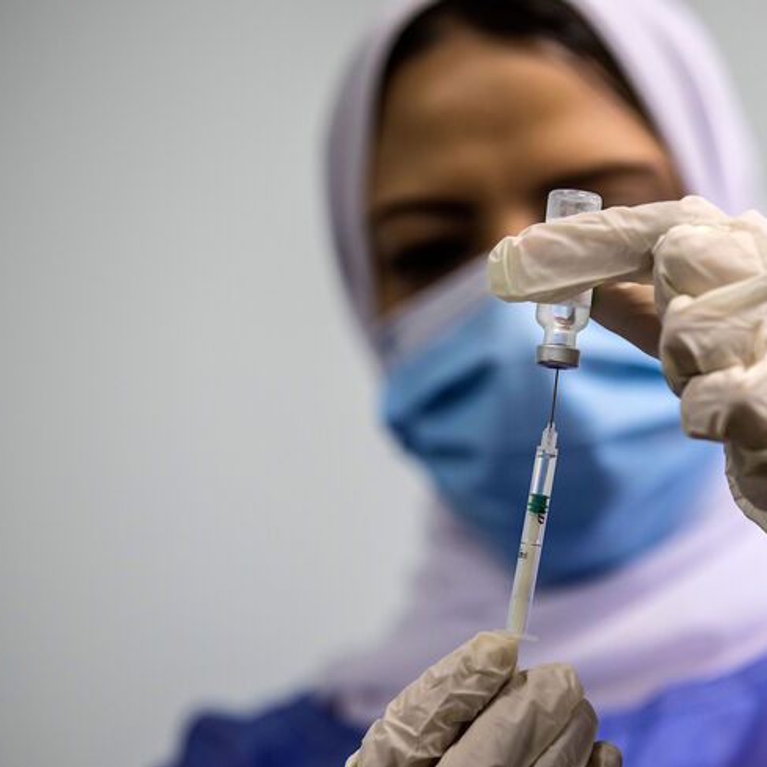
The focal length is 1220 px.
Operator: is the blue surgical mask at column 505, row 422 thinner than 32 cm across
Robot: Yes.
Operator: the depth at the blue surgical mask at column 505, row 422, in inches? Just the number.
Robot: 22
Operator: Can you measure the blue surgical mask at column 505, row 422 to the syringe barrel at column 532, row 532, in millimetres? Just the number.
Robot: 166
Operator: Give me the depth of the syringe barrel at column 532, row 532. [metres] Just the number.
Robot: 0.39
